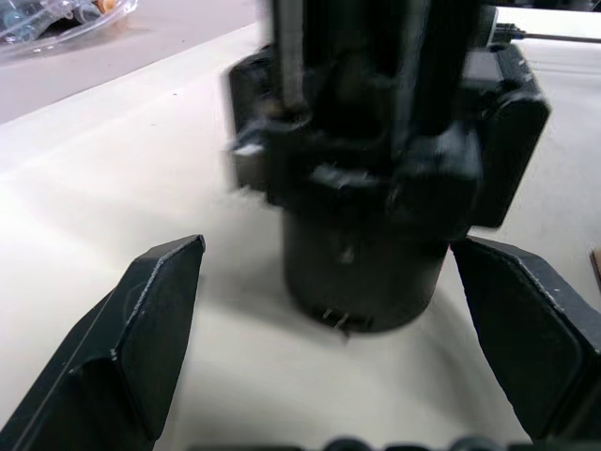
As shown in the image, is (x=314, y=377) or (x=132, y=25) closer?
(x=314, y=377)

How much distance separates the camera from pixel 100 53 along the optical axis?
28.3 centimetres

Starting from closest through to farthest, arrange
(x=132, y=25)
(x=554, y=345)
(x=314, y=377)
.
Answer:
(x=554, y=345) → (x=314, y=377) → (x=132, y=25)

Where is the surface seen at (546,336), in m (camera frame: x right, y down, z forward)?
(0.043, 0.019, 0.064)

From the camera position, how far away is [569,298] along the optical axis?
0.207ft

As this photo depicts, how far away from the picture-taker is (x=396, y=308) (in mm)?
90

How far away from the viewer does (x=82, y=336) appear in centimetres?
6.0

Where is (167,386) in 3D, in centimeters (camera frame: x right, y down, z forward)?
(-2.6, 3.2, 7.3)

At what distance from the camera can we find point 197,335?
0.312ft

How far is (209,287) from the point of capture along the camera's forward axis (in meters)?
0.107

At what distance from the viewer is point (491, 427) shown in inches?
2.96

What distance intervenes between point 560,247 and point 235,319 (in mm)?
105

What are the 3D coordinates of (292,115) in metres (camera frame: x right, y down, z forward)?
(-0.001, -0.020, 0.067)

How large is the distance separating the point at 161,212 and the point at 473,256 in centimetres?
9.7

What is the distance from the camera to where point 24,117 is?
0.666 feet

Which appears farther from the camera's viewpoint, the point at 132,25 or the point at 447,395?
the point at 132,25

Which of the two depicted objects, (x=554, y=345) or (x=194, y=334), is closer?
(x=554, y=345)

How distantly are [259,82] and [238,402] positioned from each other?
6.8 cm

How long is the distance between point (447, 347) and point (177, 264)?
69 millimetres

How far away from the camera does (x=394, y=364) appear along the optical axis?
3.57 inches

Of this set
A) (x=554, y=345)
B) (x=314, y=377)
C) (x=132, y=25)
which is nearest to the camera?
(x=554, y=345)

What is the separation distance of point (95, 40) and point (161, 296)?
0.325 metres
